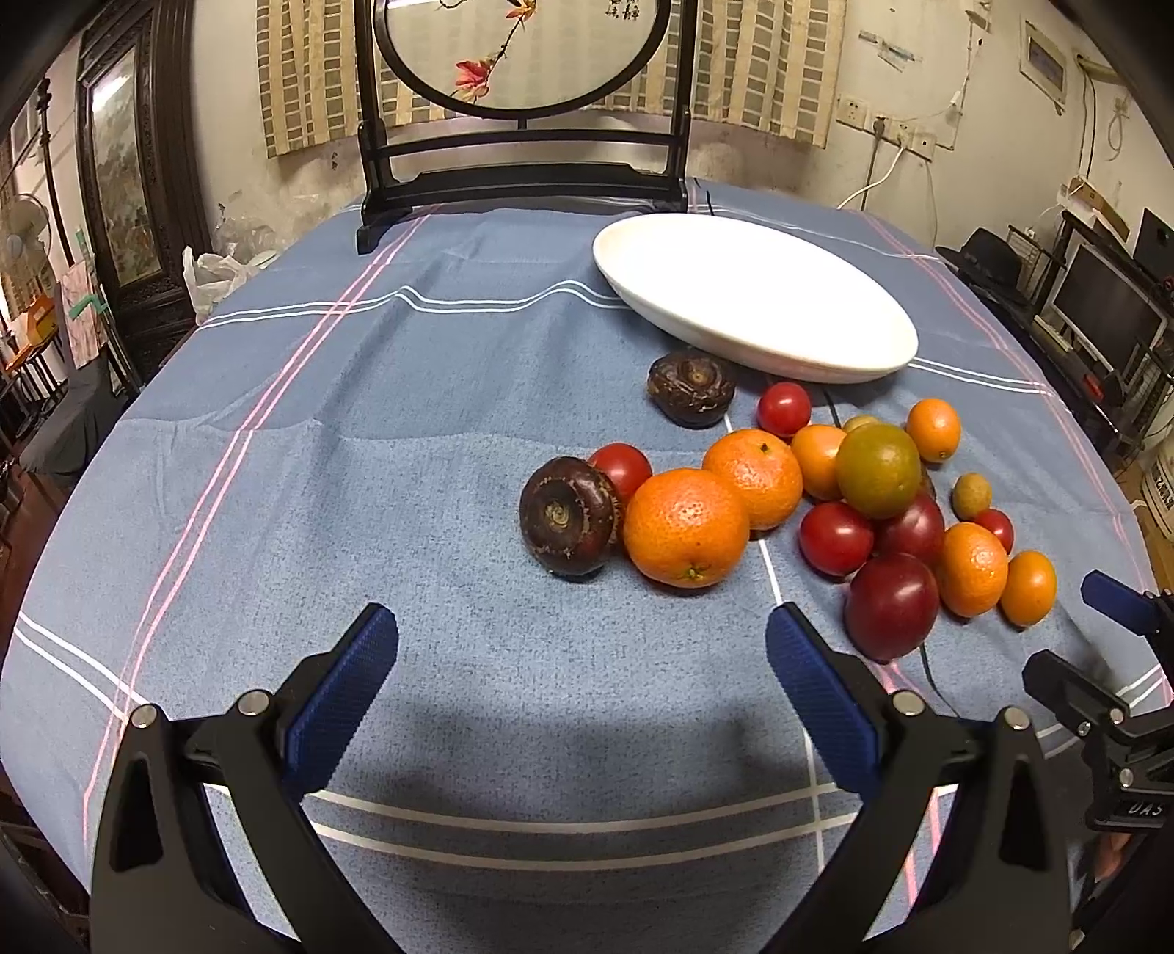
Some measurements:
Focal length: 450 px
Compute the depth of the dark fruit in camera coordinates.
About 15.6 centimeters.

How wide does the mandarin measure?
About 4.4 centimeters.

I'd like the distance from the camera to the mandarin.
About 14.1 centimeters.

